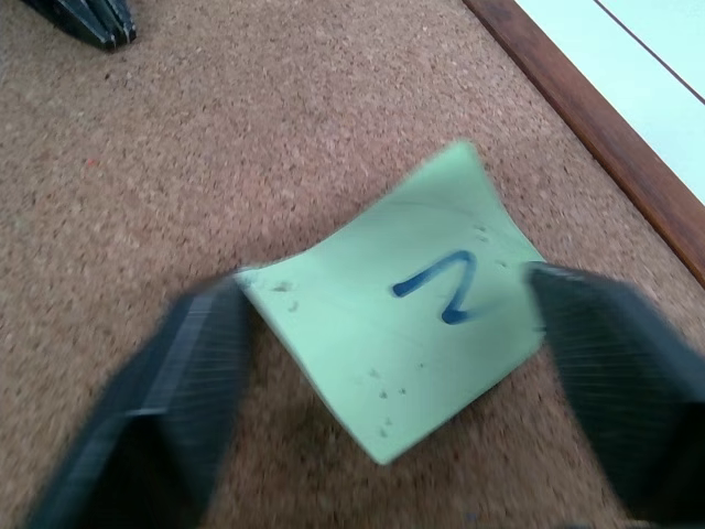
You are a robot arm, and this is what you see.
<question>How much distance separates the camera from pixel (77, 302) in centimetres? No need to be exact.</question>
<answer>10 cm</answer>
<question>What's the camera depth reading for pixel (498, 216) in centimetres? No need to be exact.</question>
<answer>12 cm</answer>
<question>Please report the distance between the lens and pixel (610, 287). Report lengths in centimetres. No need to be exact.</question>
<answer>8 cm</answer>
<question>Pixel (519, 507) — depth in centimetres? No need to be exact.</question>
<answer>9 cm</answer>
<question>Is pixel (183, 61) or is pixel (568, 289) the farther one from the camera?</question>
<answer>pixel (183, 61)</answer>
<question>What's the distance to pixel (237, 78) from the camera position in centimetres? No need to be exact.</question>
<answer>14 cm</answer>
